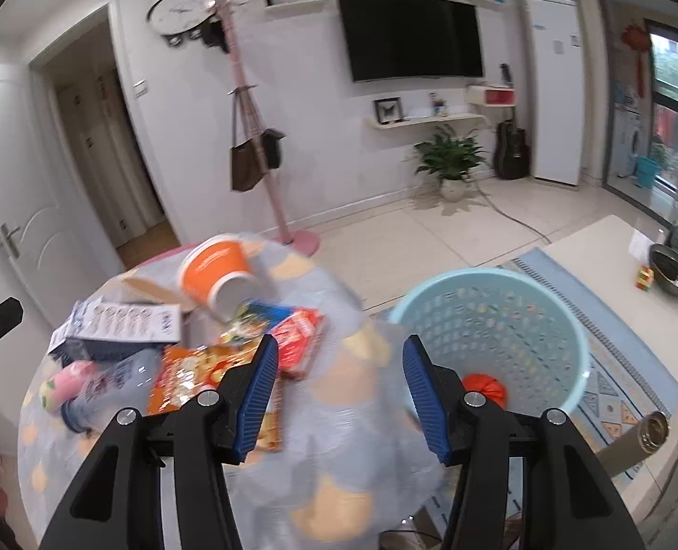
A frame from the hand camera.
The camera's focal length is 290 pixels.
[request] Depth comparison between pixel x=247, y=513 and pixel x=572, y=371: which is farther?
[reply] Pixel x=572, y=371.
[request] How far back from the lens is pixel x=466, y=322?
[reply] 0.44 m.
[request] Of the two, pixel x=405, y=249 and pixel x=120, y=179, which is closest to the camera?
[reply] Pixel x=405, y=249.
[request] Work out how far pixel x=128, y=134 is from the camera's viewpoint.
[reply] 2.28 m.
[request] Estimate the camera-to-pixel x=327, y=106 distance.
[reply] 1.53 m.
